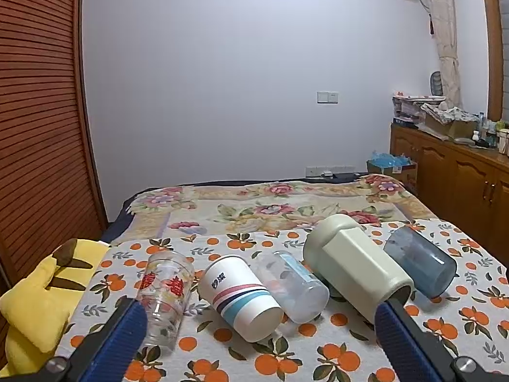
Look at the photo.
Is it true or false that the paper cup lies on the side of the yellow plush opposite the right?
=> False
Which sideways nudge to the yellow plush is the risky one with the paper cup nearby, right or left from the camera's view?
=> Right
